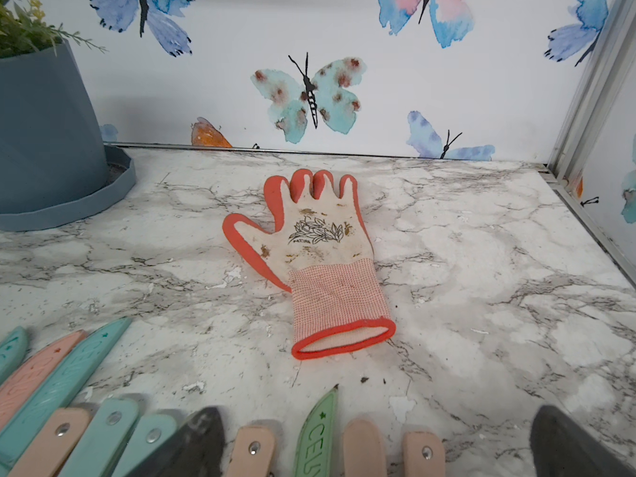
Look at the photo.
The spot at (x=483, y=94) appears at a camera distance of 38.6 cm.
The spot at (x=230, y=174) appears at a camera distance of 41.8 cm.
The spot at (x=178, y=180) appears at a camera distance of 40.9 cm.
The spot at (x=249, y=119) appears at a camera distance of 47.3 cm.
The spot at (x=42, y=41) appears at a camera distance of 30.0 cm.
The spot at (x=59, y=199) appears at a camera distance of 33.5 cm.
